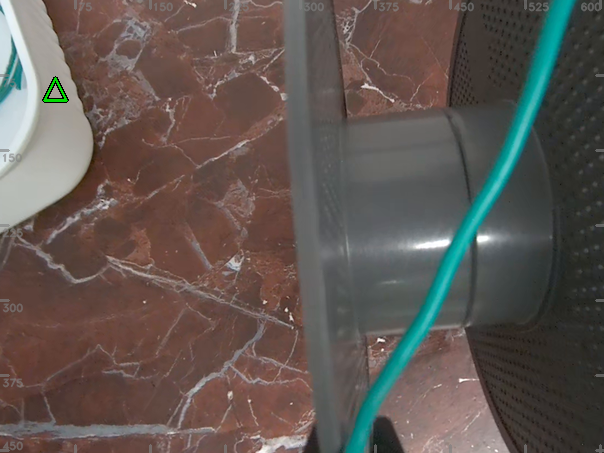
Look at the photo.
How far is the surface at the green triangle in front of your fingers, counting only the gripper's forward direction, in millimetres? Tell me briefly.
Approximately 193 millimeters.

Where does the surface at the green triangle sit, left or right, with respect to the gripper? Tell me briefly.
It's left for the surface at the green triangle.

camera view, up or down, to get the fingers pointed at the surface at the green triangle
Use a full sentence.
Head up to aim at the surface at the green triangle.

